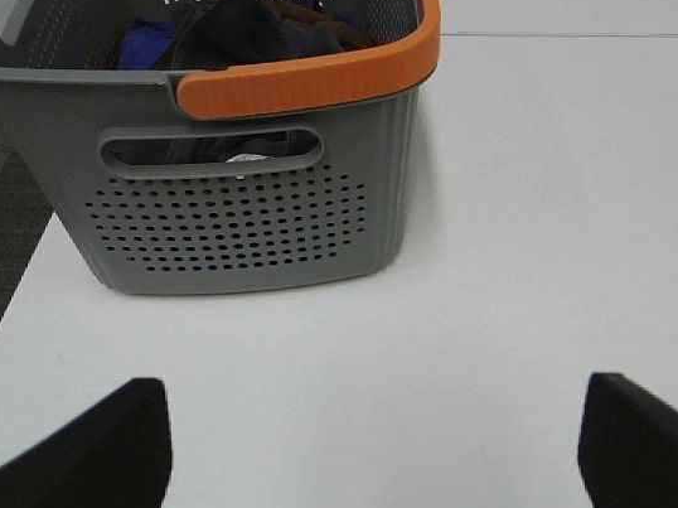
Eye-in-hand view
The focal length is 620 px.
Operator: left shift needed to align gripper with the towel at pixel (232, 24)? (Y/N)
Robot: Y
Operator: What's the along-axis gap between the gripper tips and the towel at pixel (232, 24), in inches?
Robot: Approximately 17.0 in
